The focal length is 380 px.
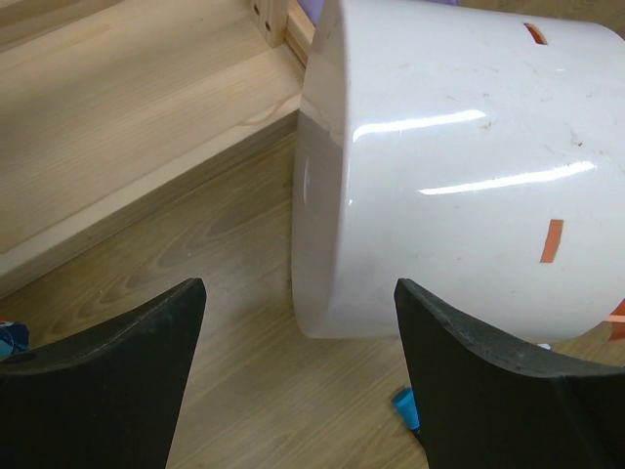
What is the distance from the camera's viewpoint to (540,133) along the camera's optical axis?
0.183 m

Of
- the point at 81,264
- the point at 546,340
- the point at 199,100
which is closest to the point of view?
the point at 546,340

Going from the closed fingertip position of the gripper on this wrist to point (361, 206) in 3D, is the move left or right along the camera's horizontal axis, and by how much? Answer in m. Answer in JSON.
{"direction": "right", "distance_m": 0.027}

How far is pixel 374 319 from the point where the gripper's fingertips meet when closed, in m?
0.067

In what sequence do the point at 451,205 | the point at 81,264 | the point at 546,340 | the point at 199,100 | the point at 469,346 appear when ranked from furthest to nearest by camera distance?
the point at 199,100, the point at 81,264, the point at 546,340, the point at 451,205, the point at 469,346

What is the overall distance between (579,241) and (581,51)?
3.93 inches

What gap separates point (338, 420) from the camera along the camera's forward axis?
0.389m

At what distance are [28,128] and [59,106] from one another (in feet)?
0.120

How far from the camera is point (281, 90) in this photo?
0.431 meters

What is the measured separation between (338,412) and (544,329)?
0.780 ft

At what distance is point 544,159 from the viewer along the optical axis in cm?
18.2

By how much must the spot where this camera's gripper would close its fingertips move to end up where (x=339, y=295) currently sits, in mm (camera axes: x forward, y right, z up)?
(37, 18, -9)

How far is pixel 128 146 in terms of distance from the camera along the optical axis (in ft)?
1.293

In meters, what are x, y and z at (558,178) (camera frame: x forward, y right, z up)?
(0.184, 0.118, 0.029)

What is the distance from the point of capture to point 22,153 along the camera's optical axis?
1.234ft

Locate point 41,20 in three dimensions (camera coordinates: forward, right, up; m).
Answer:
(0.385, -0.278, 0.222)

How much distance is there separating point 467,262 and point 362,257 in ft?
0.174

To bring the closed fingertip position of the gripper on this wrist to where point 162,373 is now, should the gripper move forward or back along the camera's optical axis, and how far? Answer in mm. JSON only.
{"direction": "back", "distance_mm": 39}

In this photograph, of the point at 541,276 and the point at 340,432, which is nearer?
the point at 541,276

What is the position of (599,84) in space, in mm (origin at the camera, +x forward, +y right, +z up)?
(193, 145, 79)

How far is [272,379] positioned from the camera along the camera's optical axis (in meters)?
0.385

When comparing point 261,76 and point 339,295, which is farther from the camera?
point 261,76

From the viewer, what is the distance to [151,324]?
10.3 centimetres

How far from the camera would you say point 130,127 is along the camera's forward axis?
39.8 centimetres

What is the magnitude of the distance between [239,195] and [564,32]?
1.001ft

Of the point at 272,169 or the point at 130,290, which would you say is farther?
the point at 272,169

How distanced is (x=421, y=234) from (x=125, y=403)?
0.448 feet
